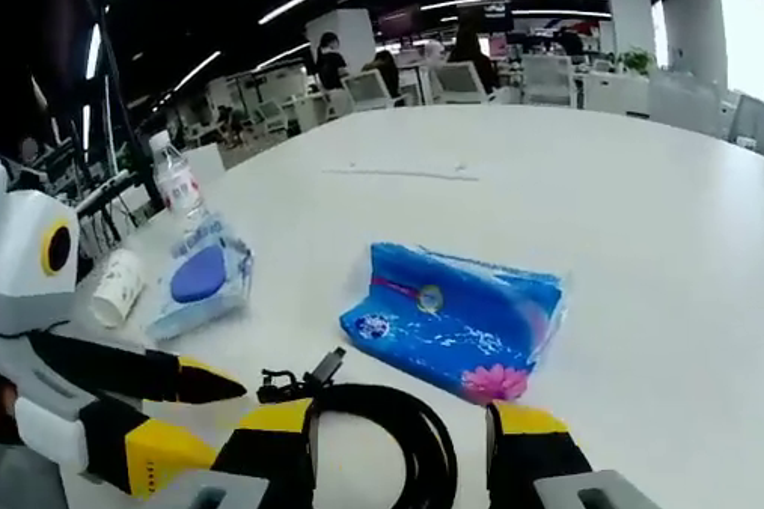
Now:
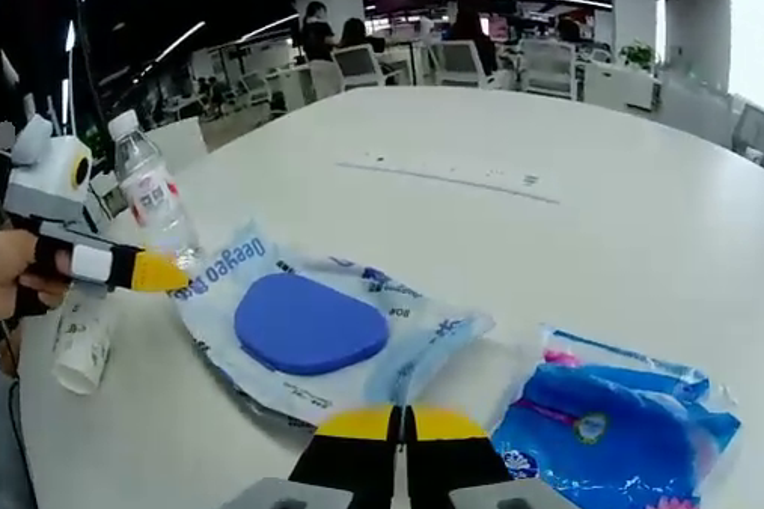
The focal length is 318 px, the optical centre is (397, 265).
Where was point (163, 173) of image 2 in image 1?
[188, 174]
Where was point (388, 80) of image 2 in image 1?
[396, 103]
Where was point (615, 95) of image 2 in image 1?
[613, 103]
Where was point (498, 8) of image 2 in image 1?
[498, 27]
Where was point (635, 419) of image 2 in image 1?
[465, 292]
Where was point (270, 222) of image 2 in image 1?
[265, 211]
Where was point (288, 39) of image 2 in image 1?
[302, 68]
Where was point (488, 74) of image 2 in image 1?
[489, 92]
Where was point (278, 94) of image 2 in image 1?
[293, 121]
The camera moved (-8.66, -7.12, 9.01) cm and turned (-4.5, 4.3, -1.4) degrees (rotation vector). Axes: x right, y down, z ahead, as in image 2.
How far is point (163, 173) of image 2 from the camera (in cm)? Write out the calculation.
Match in image 1: (188, 174)
Lens distortion: too large to triangulate
Estimated depth ≈ 23.8 cm
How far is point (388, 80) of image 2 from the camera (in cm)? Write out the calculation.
Match in image 1: (396, 103)
Lens distortion: too large to triangulate
Estimated depth ≈ 256.2 cm
